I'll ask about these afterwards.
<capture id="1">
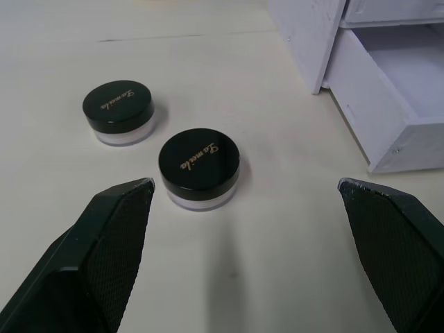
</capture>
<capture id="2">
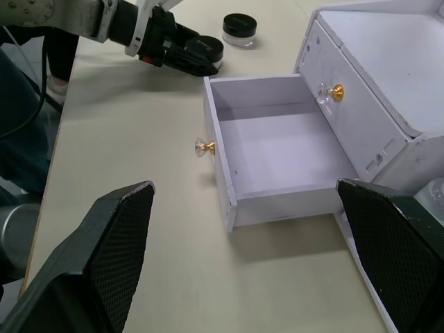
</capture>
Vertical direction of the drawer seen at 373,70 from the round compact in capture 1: up
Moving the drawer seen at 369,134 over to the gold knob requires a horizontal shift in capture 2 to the left.
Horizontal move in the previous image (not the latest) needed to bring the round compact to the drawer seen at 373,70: right.
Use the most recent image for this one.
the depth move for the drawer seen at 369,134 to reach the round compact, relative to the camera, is farther
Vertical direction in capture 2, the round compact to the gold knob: down.
